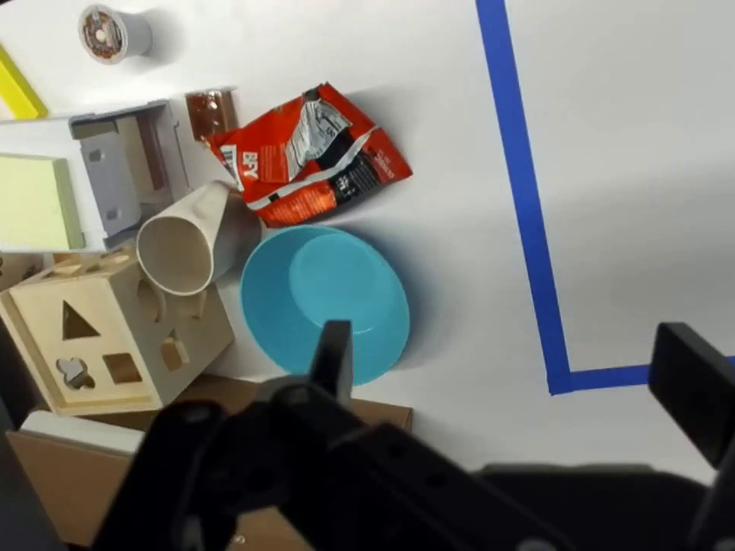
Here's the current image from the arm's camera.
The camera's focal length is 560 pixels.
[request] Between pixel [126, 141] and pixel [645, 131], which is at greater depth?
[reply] pixel [126, 141]
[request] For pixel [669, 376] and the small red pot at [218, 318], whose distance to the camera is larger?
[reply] No small red pot visible
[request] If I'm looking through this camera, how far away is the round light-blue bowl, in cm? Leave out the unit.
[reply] 61
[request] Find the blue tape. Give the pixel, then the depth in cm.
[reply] [527, 207], 52 cm
